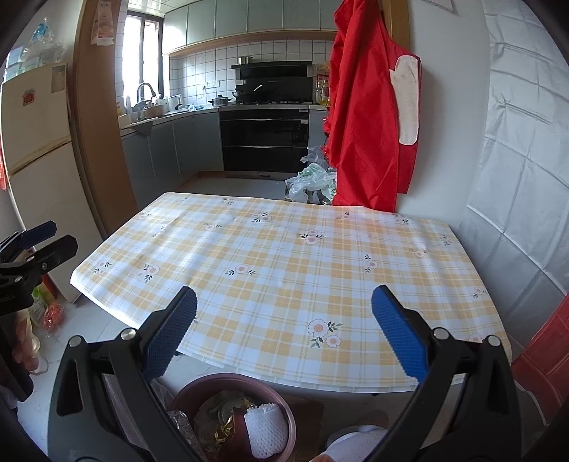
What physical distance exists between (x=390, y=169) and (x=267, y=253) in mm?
457

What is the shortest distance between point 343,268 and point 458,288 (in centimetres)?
32.9

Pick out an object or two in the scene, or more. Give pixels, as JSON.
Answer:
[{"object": "fridge", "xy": [39, 178]}, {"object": "foam net", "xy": [265, 432]}]

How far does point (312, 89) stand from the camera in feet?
6.766

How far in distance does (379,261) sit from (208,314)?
1.397ft

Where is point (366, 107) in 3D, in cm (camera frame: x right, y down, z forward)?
(24.3, -36.2, 55.4)

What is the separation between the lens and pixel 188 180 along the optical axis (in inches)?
87.85

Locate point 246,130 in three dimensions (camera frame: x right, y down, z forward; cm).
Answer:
(-38.5, -97.4, 201.7)

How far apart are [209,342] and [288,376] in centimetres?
15.3

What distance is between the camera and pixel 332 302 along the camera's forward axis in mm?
425

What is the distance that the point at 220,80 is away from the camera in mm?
2207

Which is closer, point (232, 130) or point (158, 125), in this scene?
point (158, 125)

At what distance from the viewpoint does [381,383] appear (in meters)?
0.270

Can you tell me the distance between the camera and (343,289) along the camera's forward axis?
0.455 m

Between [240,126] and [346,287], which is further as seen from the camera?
[240,126]

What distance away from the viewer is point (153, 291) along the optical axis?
16.94 inches

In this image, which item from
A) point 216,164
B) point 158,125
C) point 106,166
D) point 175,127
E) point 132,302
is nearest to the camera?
point 132,302

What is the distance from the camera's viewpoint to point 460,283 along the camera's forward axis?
0.434 m
